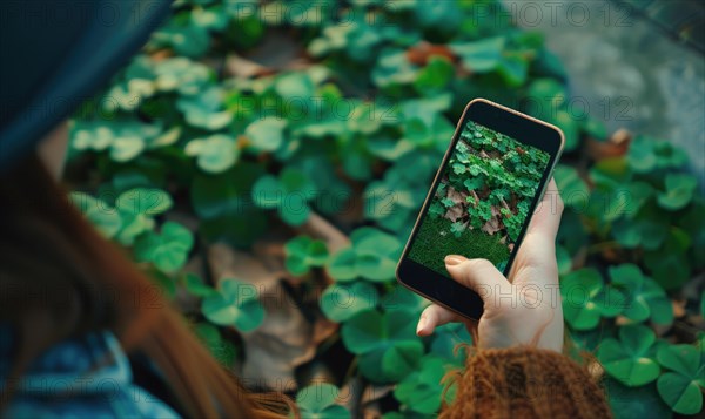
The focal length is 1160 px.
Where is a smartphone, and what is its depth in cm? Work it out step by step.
Location: (478, 200)
Edge pixels: (429, 298), (525, 115)
Apparent span = √((525 − 429)² + (298 − 115)²) = 207 px
Real span ≈ 13.2 cm
Distance = focal length × real span / apparent span = 1160 × 13.2 / 207 = 74.0 cm
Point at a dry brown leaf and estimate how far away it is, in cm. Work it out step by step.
Location: (277, 324)
Edge pixels: (227, 245), (295, 386)
Apparent span = √((295 − 227)² + (386 − 245)²) = 157 px
Real span ≈ 11.9 cm
Distance = focal length × real span / apparent span = 1160 × 11.9 / 157 = 87.9 cm
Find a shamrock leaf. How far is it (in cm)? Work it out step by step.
Location: (383, 343)
Edge pixels: (348, 319), (417, 365)
Apparent span = √((417 − 348)² + (365 − 319)²) = 83 px
Real span ≈ 6.1 cm
Distance = focal length × real span / apparent span = 1160 × 6.1 / 83 = 85.3 cm
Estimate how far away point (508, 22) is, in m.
1.113
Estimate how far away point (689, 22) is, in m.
1.083
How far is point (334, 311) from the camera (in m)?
0.862
